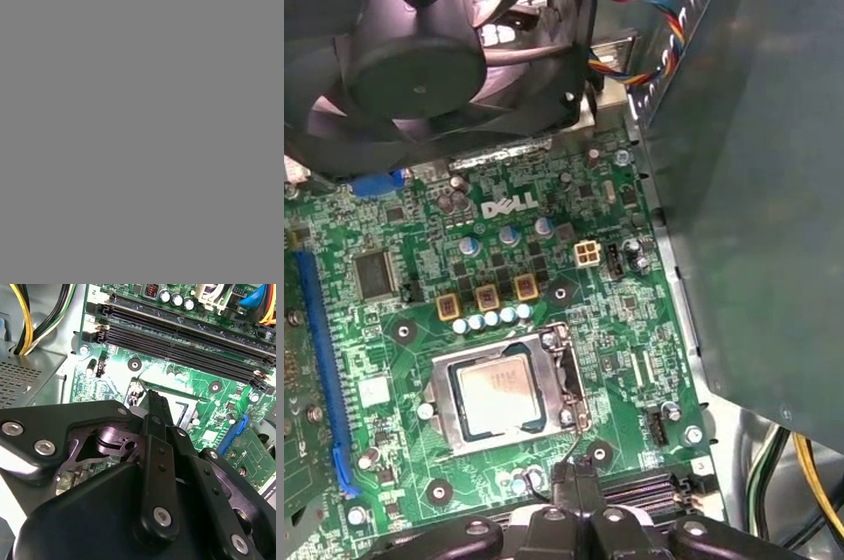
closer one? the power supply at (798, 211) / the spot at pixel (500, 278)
power supply at (798, 211)

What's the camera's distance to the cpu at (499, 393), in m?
0.205

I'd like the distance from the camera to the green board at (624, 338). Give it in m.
0.215

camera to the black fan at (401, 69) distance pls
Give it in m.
0.112

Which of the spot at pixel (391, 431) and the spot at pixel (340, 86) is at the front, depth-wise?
spot at pixel (340, 86)

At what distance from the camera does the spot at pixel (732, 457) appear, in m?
0.220

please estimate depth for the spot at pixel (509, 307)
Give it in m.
0.212

